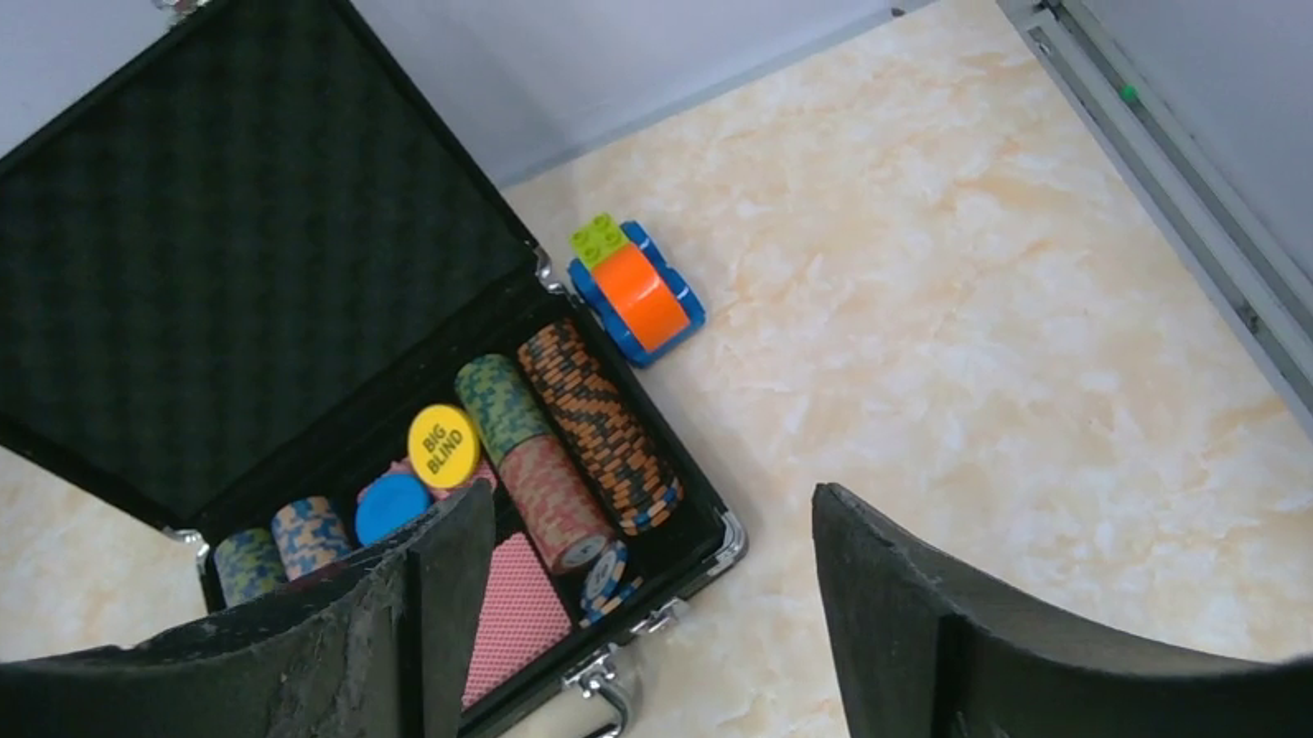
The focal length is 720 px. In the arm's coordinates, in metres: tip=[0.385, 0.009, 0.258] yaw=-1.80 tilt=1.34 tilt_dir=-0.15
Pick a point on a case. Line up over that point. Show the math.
Case: pixel (219, 247)
Going straight down, the gripper lands at: (815, 646)
Offset right in the picture ≈ -0.283 m
Offset up in the picture ≈ 0.199 m
Picture right, in the arm's axes = (cos(yaw), sin(yaw)) = (cos(-1.80), sin(-1.80)) = (-0.227, -0.974)
Picture up, in the arm's axes = (-sin(yaw), cos(yaw)) = (0.974, -0.227)
Move = offset right * picture right + offset up * picture up = -0.283 * (-0.227, -0.974) + 0.199 * (0.974, -0.227) = (0.258, 0.230) m
Target = tip + move = (0.385, 0.009) + (0.258, 0.230) = (0.643, 0.239) m
Length of the move = sqrt(0.258^2 + 0.230^2) = 0.346 m
Lined up before the move (within 0.02 m)? 0.346 >= 0.02, so no
